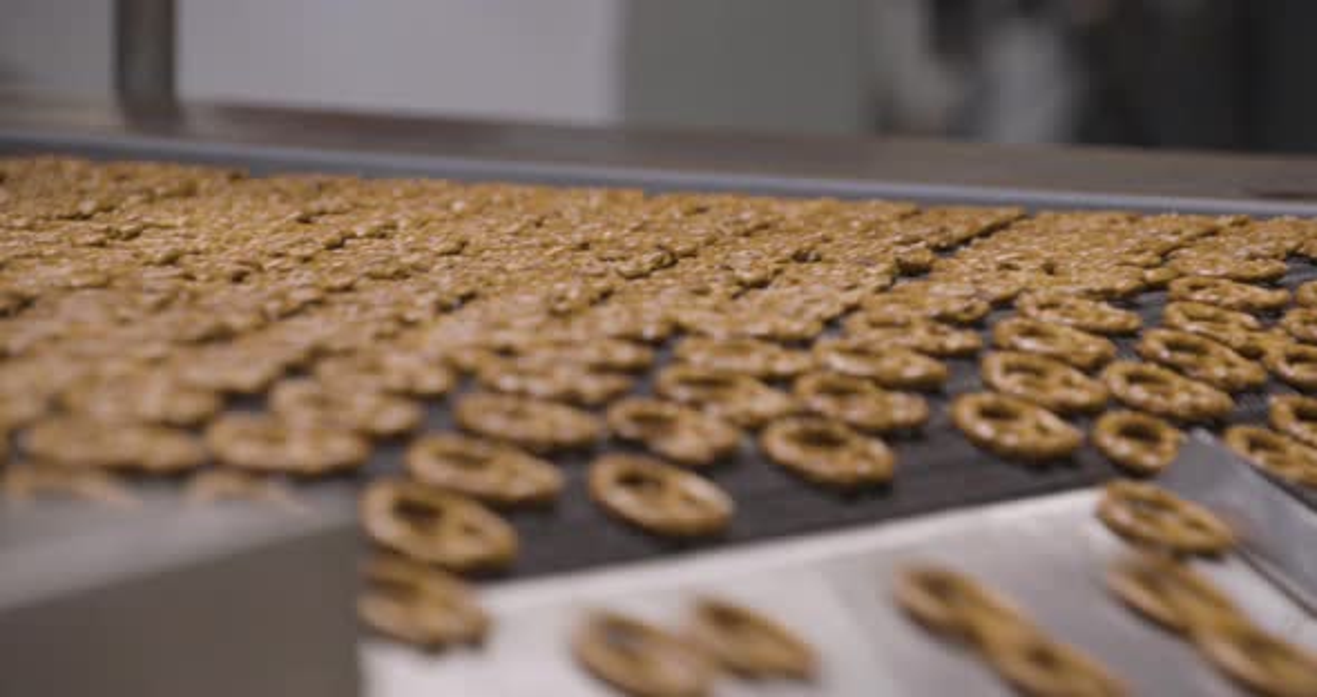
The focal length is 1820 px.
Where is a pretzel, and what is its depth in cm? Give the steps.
Pixel: (112, 445)
Opposite edges: (23, 438), (204, 454)
Size in the image = √((204 - 23)² + (454 - 438)²) = 182 px
Physical size ≈ 5.0 cm
Depth = focal length × physical size / size in the image = 1820 × 5.0 / 182 = 50.0 cm
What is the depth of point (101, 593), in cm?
42.0
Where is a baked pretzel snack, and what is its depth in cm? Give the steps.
Pixel: (436, 526)
Opposite edges: (362, 501), (514, 552)
Size in the image = √((514 - 362)² + (552 - 501)²) = 160 px
Physical size ≈ 4.3 cm
Depth = focal length × physical size / size in the image = 1820 × 4.3 / 160 = 48.9 cm
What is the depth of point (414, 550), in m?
0.480
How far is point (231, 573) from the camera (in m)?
0.433
